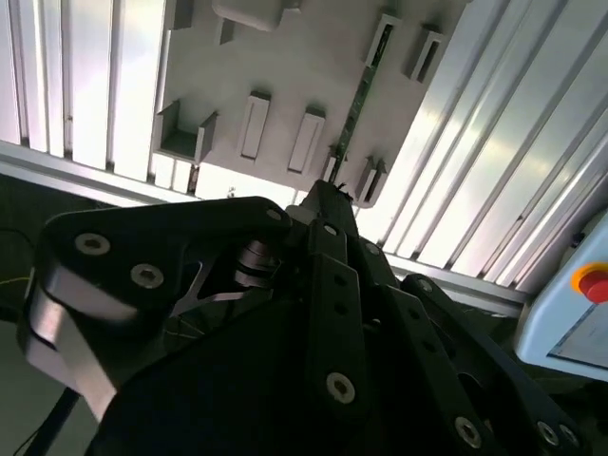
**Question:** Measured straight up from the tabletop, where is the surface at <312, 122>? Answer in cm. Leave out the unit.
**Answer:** 1.5

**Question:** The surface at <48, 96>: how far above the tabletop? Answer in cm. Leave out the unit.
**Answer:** 0.0

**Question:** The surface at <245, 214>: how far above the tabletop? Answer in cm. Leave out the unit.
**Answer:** 23.6

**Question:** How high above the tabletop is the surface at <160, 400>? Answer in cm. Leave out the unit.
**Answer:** 29.4

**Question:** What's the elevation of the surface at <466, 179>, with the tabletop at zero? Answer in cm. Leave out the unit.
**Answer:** 0.0

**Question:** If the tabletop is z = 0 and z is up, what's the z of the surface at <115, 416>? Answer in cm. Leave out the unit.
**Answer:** 29.8

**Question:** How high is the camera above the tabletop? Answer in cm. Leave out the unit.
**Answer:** 32.8

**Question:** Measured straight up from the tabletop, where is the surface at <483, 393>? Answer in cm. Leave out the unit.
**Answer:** 26.7

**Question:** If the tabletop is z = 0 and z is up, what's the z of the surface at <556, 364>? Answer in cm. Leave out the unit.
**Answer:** 4.0

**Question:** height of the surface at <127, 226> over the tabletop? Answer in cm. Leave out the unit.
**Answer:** 26.0

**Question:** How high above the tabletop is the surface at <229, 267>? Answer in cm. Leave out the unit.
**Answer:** 24.3

